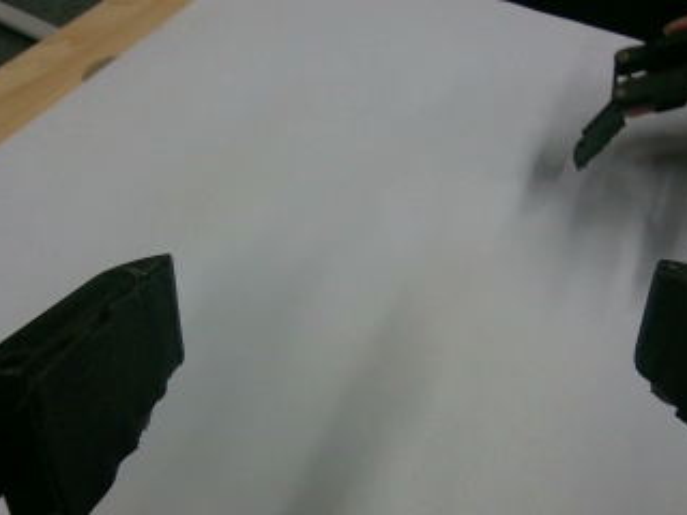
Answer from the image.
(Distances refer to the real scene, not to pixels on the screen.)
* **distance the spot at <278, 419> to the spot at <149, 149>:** 20.9 centimeters
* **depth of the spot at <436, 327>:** 26.3 centimeters
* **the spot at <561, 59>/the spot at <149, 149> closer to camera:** the spot at <149, 149>
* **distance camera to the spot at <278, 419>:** 23.3 centimeters
